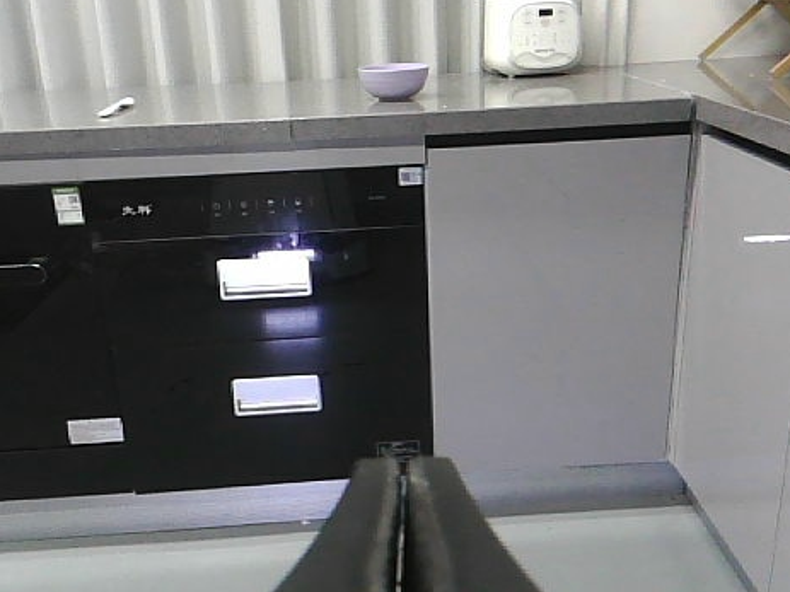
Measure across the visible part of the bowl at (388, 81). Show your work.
Actual span ≈ 11.7 cm
Endpoints: (360, 81), (425, 81)
Apparent span = 425 - 360 = 65 px
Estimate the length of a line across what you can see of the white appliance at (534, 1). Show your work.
Actual span ≈ 20.0 cm
Endpoints: (485, 1), (579, 1)
Apparent span = 579 - 485 = 94 px
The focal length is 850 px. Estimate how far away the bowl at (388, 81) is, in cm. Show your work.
Depth = focal length * actual span / apparent span = 850 * 11.7 / 65 = 153.0 cm
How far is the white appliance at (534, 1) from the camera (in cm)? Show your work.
Depth = focal length * actual span / apparent span = 850 * 20.0 / 94 = 180.9 cm
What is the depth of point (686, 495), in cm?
173.2
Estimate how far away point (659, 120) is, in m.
1.432
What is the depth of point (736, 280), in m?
1.316
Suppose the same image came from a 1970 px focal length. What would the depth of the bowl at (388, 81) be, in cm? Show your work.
Depth = focal length * actual span / apparent span = 1970 * 11.7 / 65 = 354.6 cm
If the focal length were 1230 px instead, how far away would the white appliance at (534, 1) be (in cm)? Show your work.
Depth = focal length * actual span / apparent span = 1230 * 20.0 / 94 = 261.7 cm
